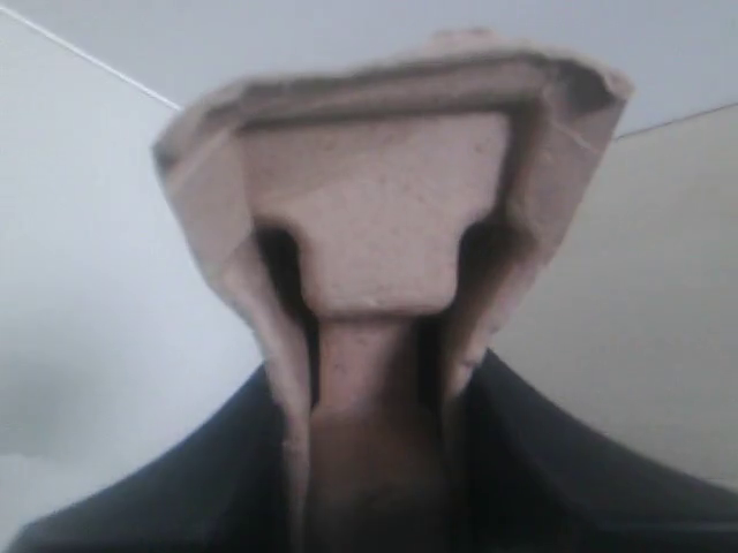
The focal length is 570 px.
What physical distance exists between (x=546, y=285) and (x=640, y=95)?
0.171 metres

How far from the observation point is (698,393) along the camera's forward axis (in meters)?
0.396

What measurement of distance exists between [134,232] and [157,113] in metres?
0.114

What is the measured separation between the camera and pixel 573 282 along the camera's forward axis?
489mm

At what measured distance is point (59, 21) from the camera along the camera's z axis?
1.436 feet

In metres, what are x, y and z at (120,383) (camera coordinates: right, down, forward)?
(-0.203, 0.109, 0.472)

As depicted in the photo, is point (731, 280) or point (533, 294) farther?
point (533, 294)

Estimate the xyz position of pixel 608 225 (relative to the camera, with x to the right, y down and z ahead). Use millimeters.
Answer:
(207, -22, 489)

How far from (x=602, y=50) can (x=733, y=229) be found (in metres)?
0.167

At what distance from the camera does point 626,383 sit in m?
0.429

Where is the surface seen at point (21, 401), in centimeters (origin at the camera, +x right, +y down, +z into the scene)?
(-26.0, 11.3, 43.1)

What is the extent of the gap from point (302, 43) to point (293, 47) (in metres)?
0.010

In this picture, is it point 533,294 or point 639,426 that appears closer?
point 639,426

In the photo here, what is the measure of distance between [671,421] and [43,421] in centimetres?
46.3

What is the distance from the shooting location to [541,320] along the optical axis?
49.4cm

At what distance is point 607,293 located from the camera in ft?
1.529

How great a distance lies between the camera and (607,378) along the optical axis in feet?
1.440

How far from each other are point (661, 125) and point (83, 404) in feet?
1.709

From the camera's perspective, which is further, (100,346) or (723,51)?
(100,346)

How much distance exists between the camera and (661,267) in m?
0.447

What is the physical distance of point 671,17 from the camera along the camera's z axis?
357 millimetres
